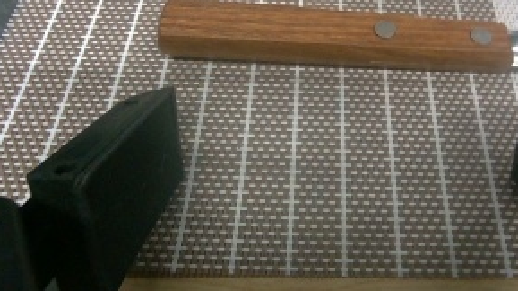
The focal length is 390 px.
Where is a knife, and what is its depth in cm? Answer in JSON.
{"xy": [210, 29], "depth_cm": 10.5}
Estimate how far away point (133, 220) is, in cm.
6.9
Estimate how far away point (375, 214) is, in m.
0.096
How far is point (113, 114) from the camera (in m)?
0.076
